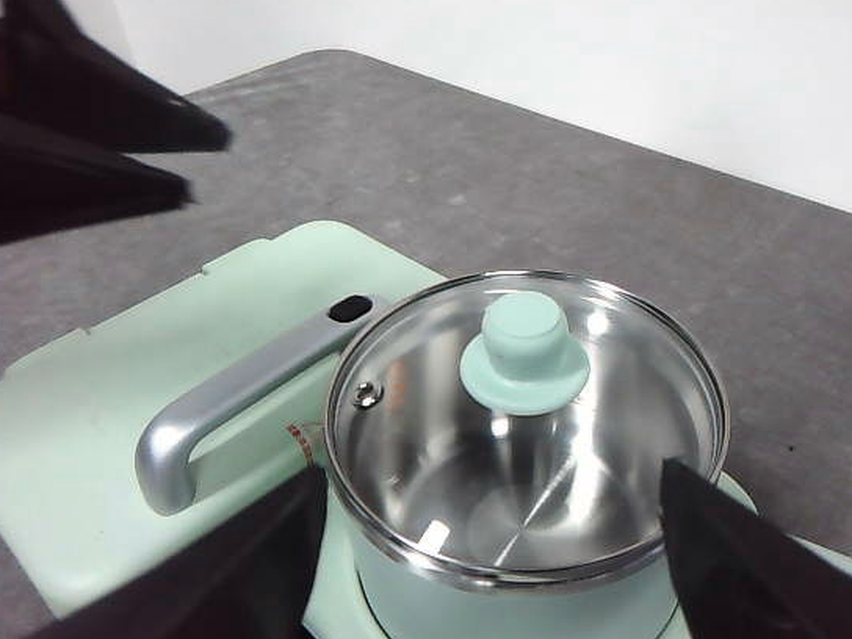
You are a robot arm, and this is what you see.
the lid located at x=575, y=368 horizontal side vs hand:
right
gripper advance to level with the lid located at x=575, y=368 (mm):
133
